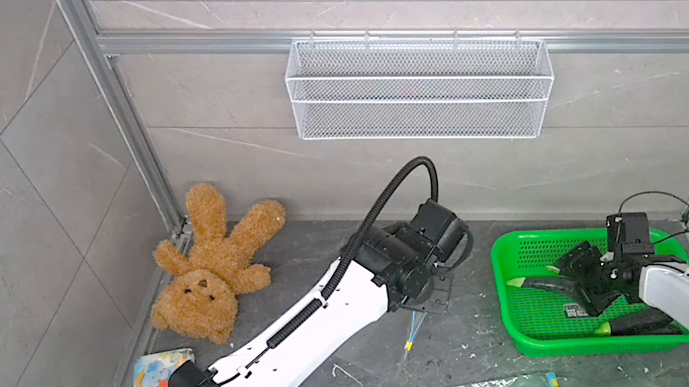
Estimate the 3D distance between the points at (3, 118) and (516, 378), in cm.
87.1
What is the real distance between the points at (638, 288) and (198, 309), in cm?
73.9
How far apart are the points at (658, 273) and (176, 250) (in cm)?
84.2
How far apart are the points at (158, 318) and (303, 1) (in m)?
0.61
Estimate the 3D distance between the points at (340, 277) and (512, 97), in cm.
51.8
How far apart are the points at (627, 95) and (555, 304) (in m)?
0.42
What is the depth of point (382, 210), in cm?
58.8
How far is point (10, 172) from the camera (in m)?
0.76
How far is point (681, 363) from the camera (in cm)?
100.2
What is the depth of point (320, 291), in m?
0.53
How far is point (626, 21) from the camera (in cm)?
92.6
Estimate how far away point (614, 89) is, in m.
1.03
